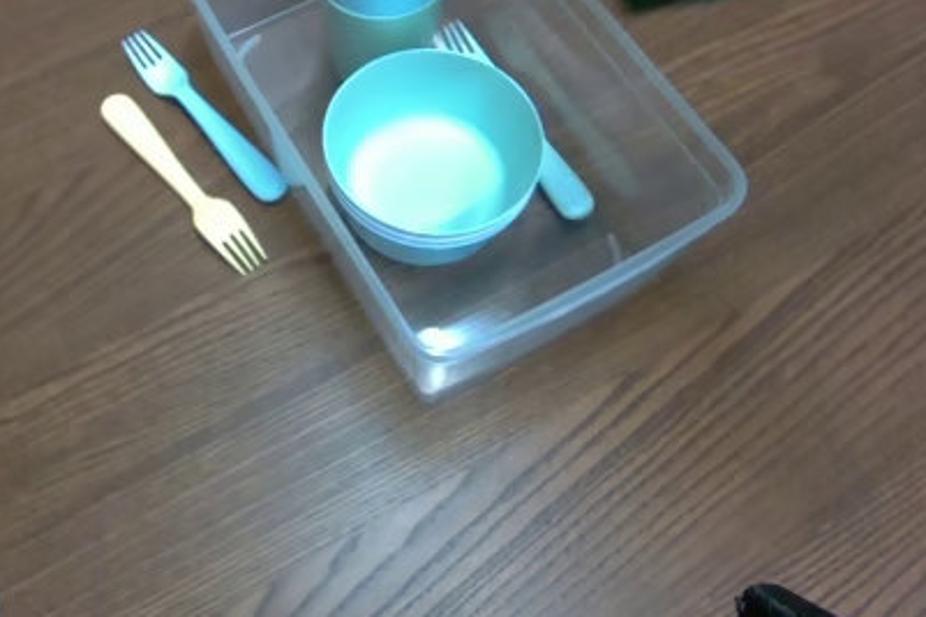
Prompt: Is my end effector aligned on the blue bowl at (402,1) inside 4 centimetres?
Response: no

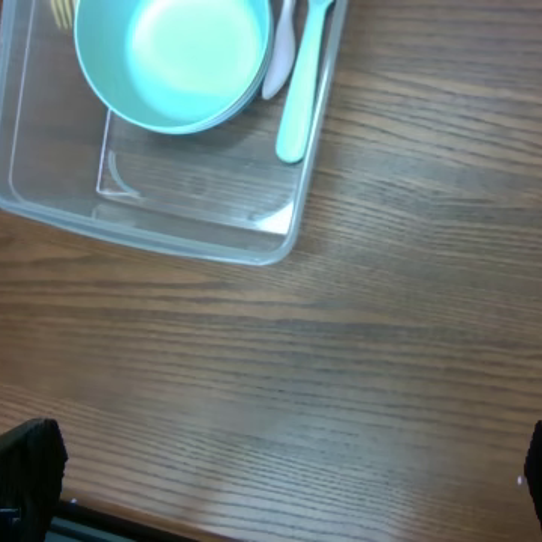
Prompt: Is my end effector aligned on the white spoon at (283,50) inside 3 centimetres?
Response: no

